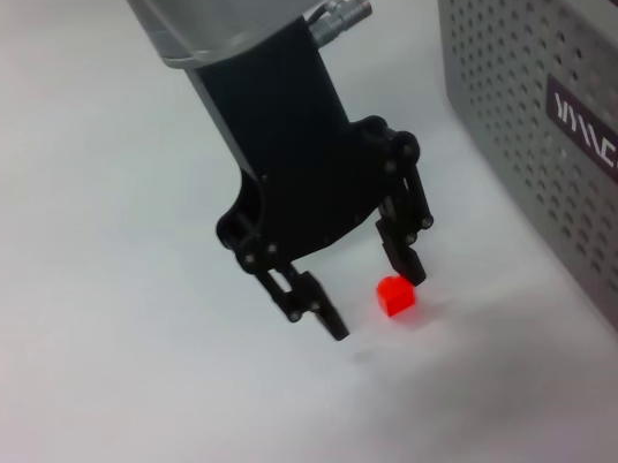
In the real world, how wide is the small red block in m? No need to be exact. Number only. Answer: 0.02
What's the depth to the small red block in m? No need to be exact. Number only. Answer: 0.34
